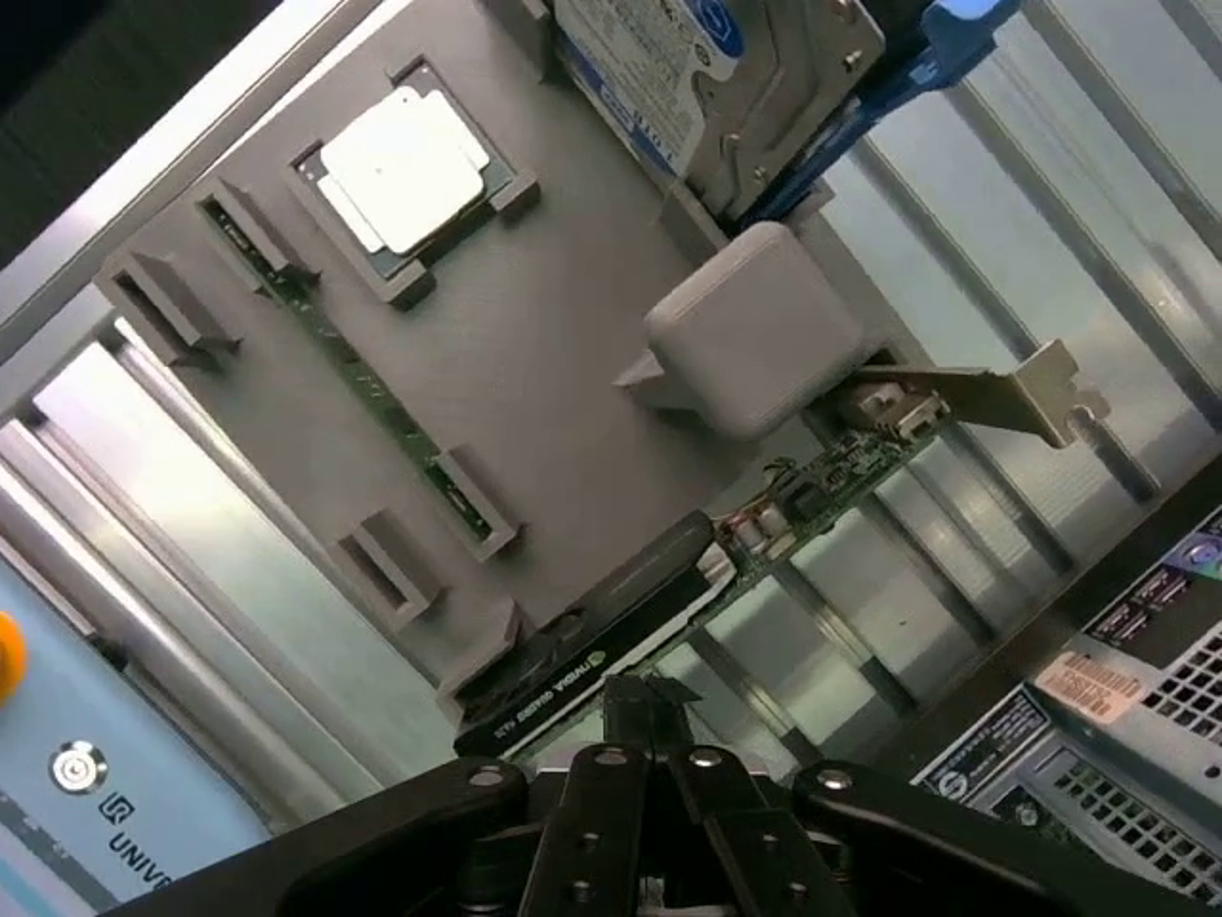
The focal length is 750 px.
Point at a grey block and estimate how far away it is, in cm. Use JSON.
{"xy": [751, 329], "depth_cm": 12.4}
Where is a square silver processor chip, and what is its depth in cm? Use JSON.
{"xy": [413, 167], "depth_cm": 24.0}
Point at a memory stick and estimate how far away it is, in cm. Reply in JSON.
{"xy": [365, 373], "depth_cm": 25.0}
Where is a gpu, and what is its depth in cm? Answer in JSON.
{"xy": [606, 648], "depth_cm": 19.4}
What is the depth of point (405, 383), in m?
0.260
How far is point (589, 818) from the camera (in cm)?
8.9
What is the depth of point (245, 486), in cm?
26.8
